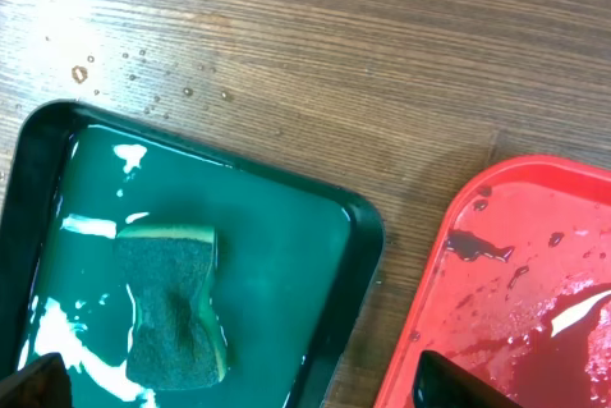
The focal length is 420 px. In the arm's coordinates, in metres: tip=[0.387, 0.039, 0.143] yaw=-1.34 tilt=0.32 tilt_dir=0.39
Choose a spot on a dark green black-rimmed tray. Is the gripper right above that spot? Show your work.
Dark green black-rimmed tray: pixel (59, 122)
Spot straight below the gripper: (256, 250)
Gap right in the picture ≈ -0.106 m
Gap up in the picture ≈ 0.071 m
Picture right, in the arm's axes = (cos(yaw), sin(yaw)) = (cos(-1.34), sin(-1.34)) = (0.229, -0.973)
Picture up, in the arm's axes = (-sin(yaw), cos(yaw)) = (0.973, 0.229)
Move = gap right × picture right + gap up × picture up = -0.106 × (0.229, -0.973) + 0.071 × (0.973, 0.229) = (0.045, 0.119) m
Goal = tip + move = (0.387, 0.039) + (0.045, 0.119) = (0.432, 0.158) m
Length of the move = √(0.045² + 0.119²) = 0.127 m
Lined up (within 0.02 m)? 0.127 ≥ 0.02, so no
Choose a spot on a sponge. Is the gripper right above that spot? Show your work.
Sponge: pixel (168, 252)
Spot straight below the gripper: (256, 250)
Gap right in the picture ≈ -0.045 m
Gap up in the picture ≈ 0.003 m
Picture right, in the arm's axes = (cos(yaw), sin(yaw)) = (cos(-1.34), sin(-1.34)) = (0.229, -0.973)
Picture up, in the arm's axes = (-sin(yaw), cos(yaw)) = (0.973, 0.229)
Move = gap right × picture right + gap up × picture up = -0.045 × (0.229, -0.973) + 0.003 × (0.973, 0.229) = (-0.007, 0.044) m
Goal = tip + move = (0.387, 0.039) + (-0.007, 0.044) = (0.380, 0.083) m
Length of the move = √((-0.007)² + 0.044²) = 0.045 m
Lined up (within 0.02 m)? 0.045 ≥ 0.02, so no
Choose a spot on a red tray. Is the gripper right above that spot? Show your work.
Red tray: pixel (531, 308)
Spot straight below the gripper: (256, 250)
Gap right in the picture ≈ 0.162 m
Gap up in the picture ≈ -0.032 m
Picture right, in the arm's axes = (cos(yaw), sin(yaw)) = (cos(-1.34), sin(-1.34)) = (0.229, -0.973)
Picture up, in the arm's axes = (-sin(yaw), cos(yaw)) = (0.973, 0.229)
Move = gap right × picture right + gap up × picture up = 0.162 × (0.229, -0.973) + (-0.032) × (0.973, 0.229) = (0.006, -0.165) m
Goal = tip + move = (0.387, 0.039) + (0.006, -0.165) = (0.393, -0.126) m
Length of the move = √(0.006² + (-0.165)²) = 0.165 m
Lined up (within 0.02 m)? 0.165 ≥ 0.02, so no
